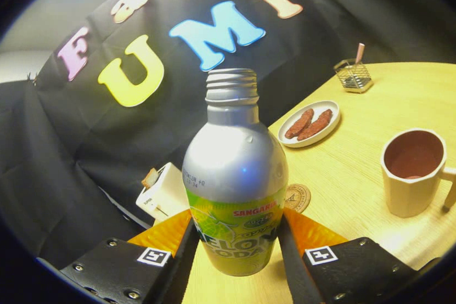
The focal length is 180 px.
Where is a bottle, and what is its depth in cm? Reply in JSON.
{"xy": [235, 175], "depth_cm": 8.3}
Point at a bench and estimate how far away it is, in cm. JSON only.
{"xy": [376, 180], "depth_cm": 22.5}
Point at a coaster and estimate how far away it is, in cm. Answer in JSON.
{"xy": [297, 197], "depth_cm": 31.7}
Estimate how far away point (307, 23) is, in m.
0.673
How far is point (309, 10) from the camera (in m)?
0.639
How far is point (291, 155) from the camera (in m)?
0.458
